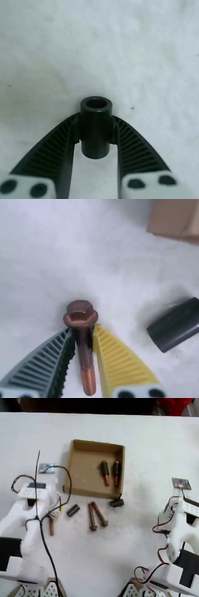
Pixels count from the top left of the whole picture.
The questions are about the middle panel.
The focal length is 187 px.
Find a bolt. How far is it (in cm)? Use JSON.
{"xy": [80, 317], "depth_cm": 11.0}
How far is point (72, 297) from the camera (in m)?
0.118
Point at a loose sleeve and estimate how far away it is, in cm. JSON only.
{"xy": [181, 329], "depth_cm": 10.5}
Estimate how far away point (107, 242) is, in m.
0.106
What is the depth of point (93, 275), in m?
0.112
